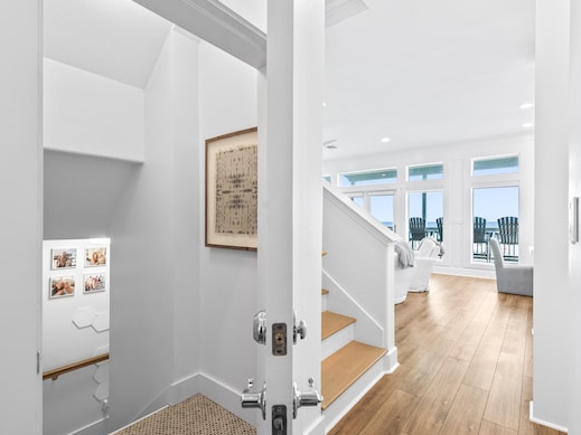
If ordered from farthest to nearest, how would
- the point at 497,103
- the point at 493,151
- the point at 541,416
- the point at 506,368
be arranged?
the point at 493,151 > the point at 497,103 > the point at 506,368 > the point at 541,416

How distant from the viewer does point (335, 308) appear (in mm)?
2551

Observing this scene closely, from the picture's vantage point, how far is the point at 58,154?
223cm

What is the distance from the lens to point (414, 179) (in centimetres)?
705

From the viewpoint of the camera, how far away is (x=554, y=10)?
160 cm

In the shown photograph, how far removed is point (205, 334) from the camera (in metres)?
2.17

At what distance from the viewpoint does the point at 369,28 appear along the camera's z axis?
2524 mm

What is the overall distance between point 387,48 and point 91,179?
3044mm

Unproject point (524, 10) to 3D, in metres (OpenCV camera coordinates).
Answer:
(1.90, -1.67, 2.24)

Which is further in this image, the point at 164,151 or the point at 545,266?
the point at 164,151

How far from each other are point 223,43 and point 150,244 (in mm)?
1697

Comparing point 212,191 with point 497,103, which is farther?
point 497,103

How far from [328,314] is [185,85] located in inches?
86.2

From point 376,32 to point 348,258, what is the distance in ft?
6.78

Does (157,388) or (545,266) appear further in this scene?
(157,388)

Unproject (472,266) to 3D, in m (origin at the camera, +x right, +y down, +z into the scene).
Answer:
(4.03, 1.09, 6.08)

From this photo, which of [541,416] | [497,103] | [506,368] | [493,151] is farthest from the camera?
[493,151]

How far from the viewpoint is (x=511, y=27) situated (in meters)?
2.45

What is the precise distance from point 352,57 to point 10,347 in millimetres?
3341

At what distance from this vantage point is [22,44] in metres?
0.90

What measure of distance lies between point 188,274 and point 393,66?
304 centimetres

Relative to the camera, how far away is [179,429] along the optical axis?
6.01ft

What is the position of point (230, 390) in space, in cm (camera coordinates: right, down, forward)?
(-41, 120, 198)
